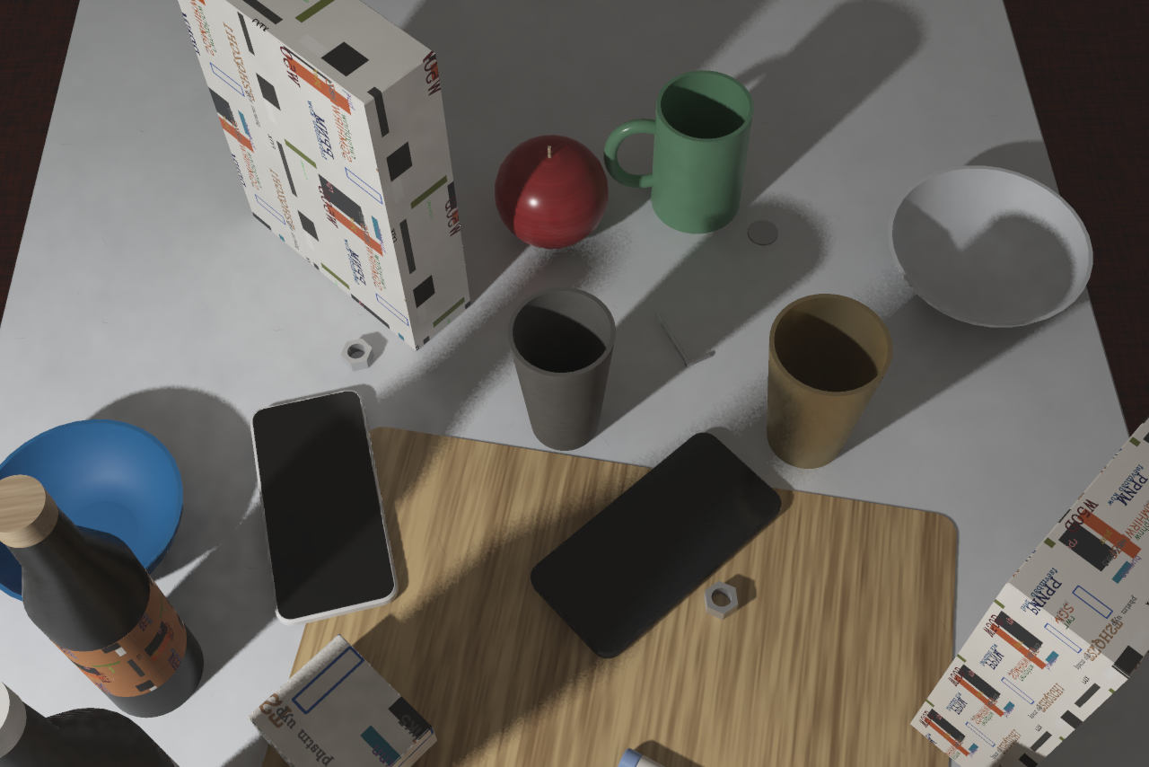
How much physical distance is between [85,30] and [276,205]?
1.013 ft

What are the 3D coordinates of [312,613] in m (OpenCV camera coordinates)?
(-0.163, 0.144, 0.812)

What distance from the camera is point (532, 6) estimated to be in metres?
1.107

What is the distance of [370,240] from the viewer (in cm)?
84.4

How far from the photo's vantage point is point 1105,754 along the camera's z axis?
0.769 metres

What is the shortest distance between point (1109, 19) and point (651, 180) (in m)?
1.753

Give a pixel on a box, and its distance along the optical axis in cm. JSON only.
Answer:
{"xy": [342, 716], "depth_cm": 75.7}

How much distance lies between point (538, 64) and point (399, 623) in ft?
1.615

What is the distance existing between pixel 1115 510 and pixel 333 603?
460mm

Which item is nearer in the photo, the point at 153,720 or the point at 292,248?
the point at 153,720

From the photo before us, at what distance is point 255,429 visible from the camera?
34.71 inches

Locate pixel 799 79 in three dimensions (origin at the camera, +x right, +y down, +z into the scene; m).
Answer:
(0.183, -0.247, 1.059)

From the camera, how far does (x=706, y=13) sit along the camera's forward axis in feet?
3.608

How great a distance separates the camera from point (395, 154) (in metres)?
0.763

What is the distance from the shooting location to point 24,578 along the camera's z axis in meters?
0.655

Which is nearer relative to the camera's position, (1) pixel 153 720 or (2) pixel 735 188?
(1) pixel 153 720

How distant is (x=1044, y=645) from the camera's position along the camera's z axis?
1.993 ft

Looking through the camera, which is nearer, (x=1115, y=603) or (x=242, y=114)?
(x=1115, y=603)
